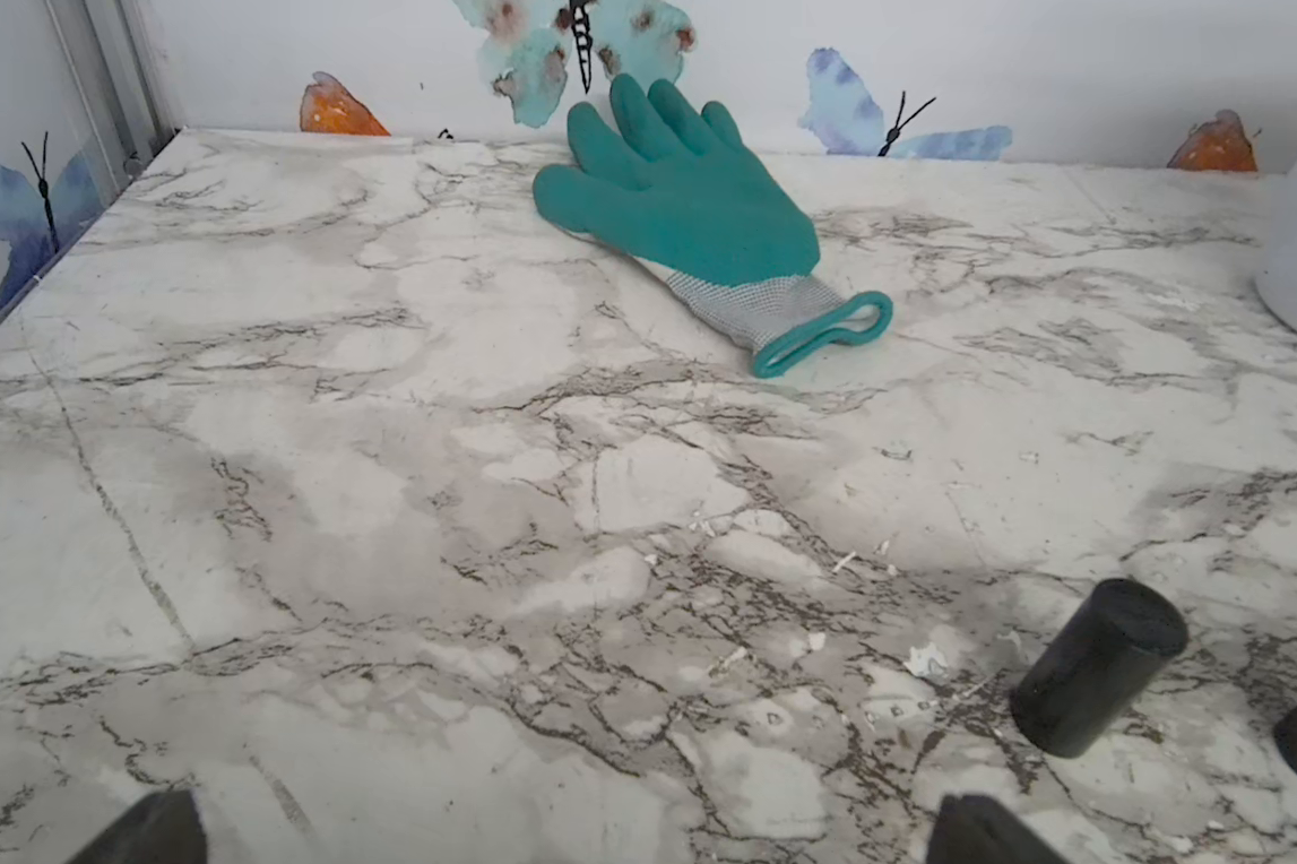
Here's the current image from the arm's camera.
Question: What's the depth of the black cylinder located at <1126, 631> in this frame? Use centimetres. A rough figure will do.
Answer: Roughly 17 centimetres.

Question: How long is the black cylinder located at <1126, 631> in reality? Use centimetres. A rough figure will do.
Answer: Roughly 5 centimetres.

